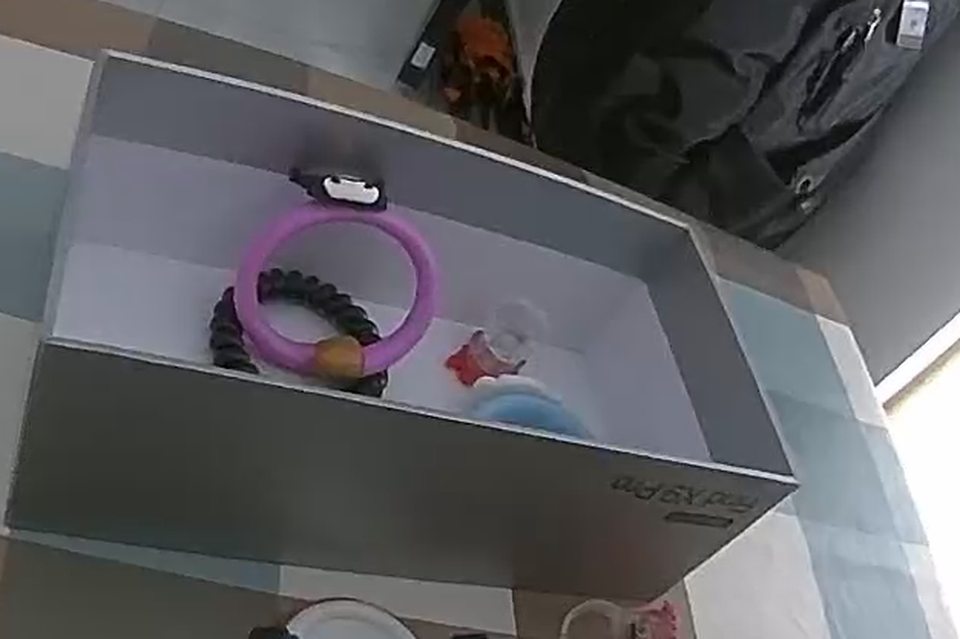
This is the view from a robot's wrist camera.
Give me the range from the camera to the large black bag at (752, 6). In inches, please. 18.9
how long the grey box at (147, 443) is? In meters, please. 0.194
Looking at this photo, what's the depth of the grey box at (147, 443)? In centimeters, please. 17.7
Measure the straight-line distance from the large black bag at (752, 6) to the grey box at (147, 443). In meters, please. 0.477
